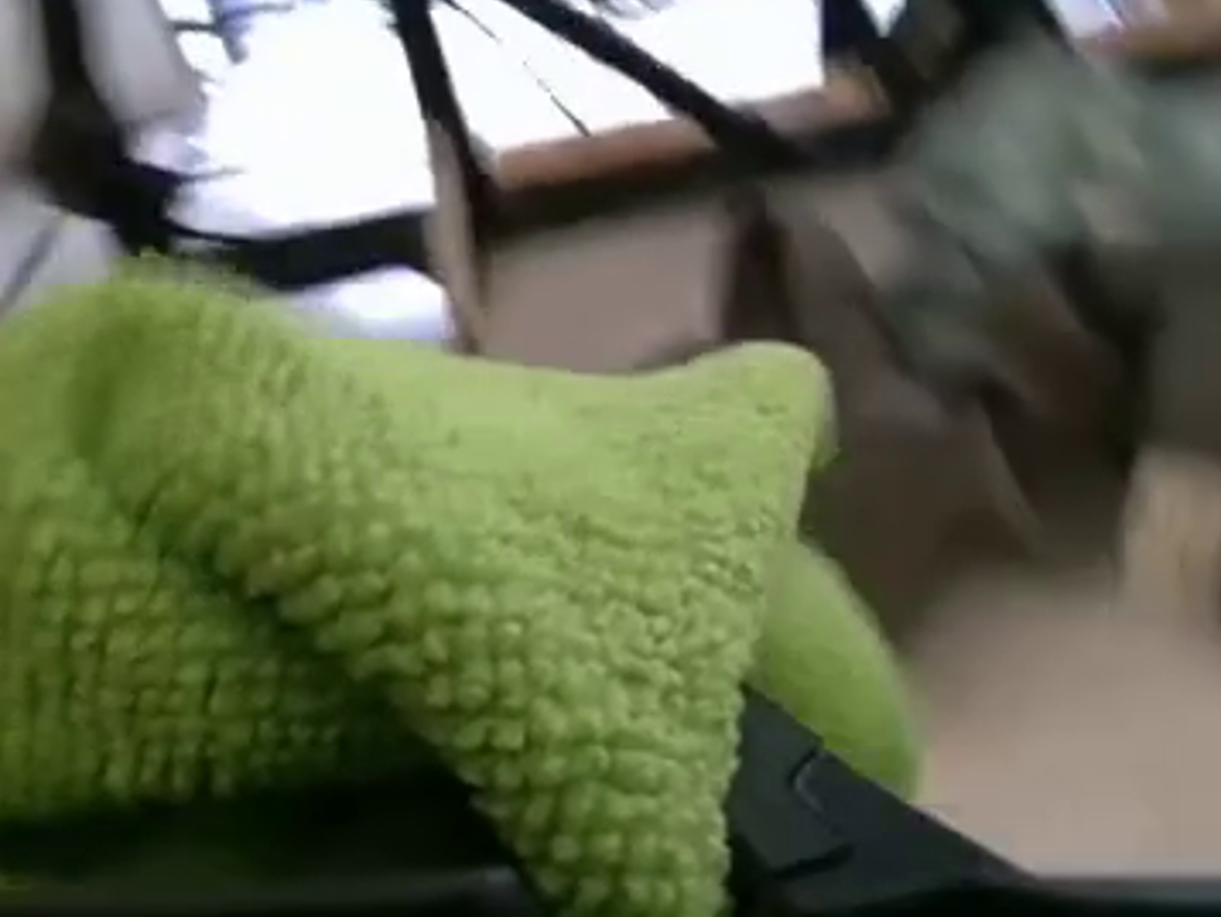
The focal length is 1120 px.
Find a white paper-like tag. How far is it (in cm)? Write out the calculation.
Pixel: (1178, 518)
Opposite edges: (1163, 610), (1194, 456)
Size in pixels = √((1194 - 1163)² + (610 - 456)²) = 157 px
True size ≈ 6.6 cm
Distance = focal length × true size / size in pixels = 1120 × 6.6 / 157 = 47.1 cm
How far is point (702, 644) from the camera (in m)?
0.076
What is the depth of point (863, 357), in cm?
53.9
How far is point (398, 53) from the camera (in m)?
0.699
